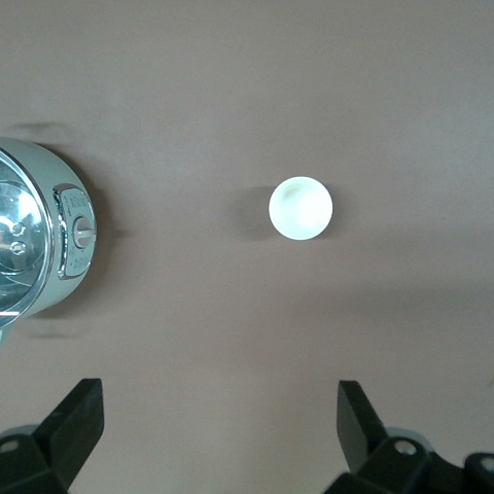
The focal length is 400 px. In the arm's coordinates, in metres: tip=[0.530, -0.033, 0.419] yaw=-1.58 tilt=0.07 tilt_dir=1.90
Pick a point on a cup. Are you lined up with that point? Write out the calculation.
Cup: at (300, 203)
Where the gripper would land: (256, 261)
Gap right in the picture ≈ 0.060 m
Gap up in the picture ≈ 0.084 m
Picture right, in the arm's axes = (cos(yaw), sin(yaw)) = (cos(-1.58), sin(-1.58)) = (-0.009, -1.000)
Picture up, in the arm's axes = (-sin(yaw), cos(yaw)) = (1.000, -0.009)
Move = gap right × picture right + gap up × picture up = 0.060 × (-0.009, -1.000) + 0.084 × (1.000, -0.009) = (0.083, -0.061) m
New position = tip + move = (0.530, -0.033) + (0.083, -0.061) = (0.613, -0.094) m
Length of the move = √(0.083² + (-0.061)²) = 0.103 m
Lined up (within 0.02 m)? 0.103 ≥ 0.02, so no
